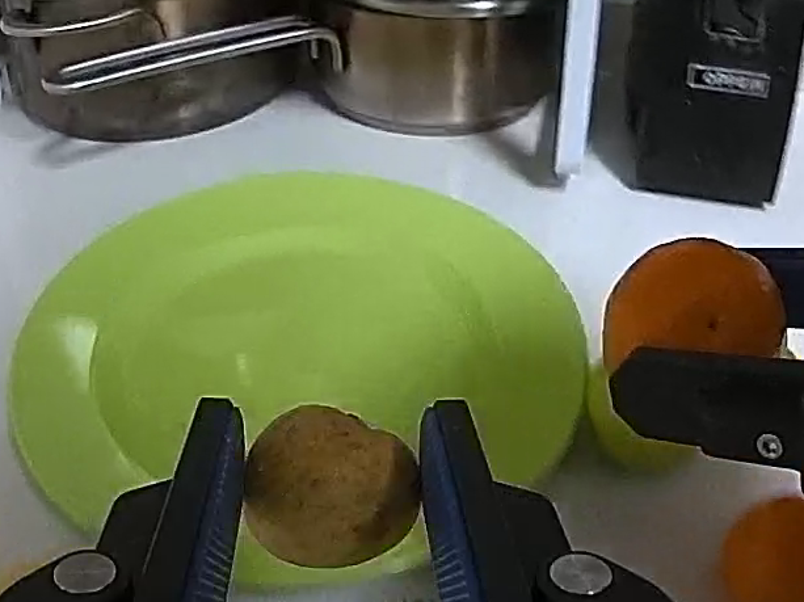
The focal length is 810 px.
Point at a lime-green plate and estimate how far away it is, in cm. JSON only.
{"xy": [340, 273], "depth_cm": 35.3}
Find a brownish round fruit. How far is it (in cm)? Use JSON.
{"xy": [332, 483], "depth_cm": 11.6}
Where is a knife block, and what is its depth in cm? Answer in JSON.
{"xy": [727, 11], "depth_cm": 35.0}
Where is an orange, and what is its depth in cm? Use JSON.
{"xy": [691, 302], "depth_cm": 14.5}
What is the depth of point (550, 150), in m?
0.449
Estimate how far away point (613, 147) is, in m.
0.448
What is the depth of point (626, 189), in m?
0.411
